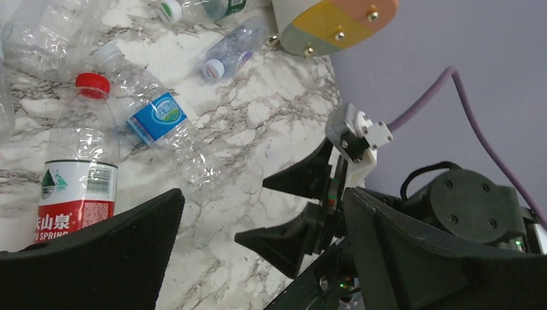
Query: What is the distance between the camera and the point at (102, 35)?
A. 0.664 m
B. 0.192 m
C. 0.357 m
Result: C
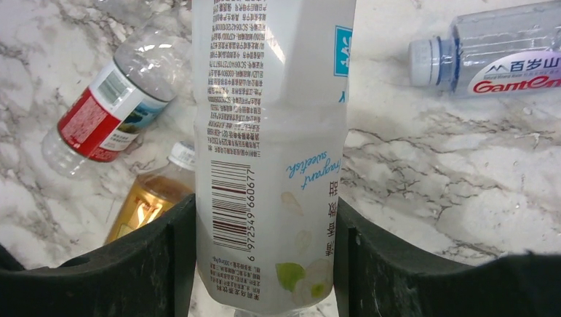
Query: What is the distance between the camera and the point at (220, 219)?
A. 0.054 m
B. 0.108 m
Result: B
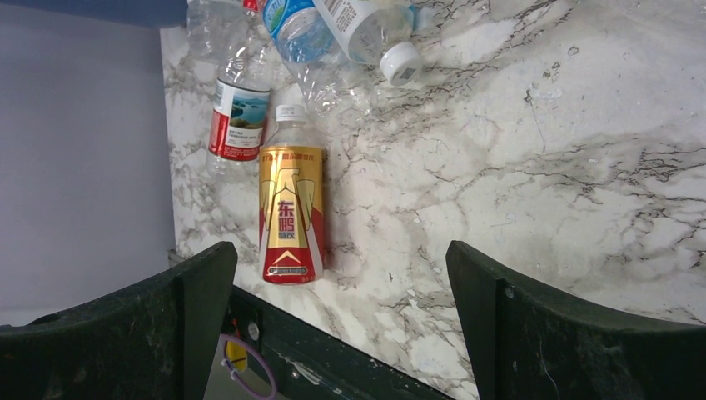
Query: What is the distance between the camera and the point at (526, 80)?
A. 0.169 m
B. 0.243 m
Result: B
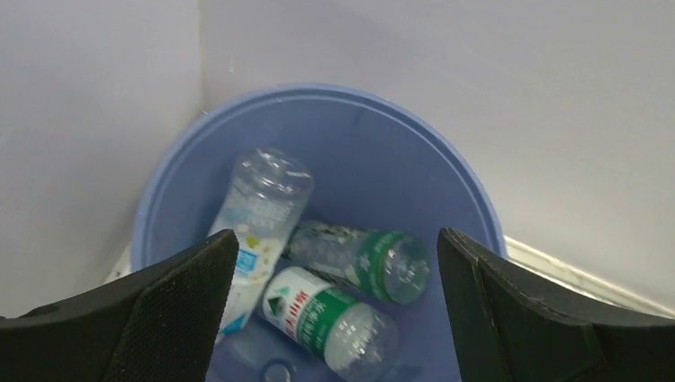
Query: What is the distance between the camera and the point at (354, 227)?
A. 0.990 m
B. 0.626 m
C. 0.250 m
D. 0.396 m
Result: D
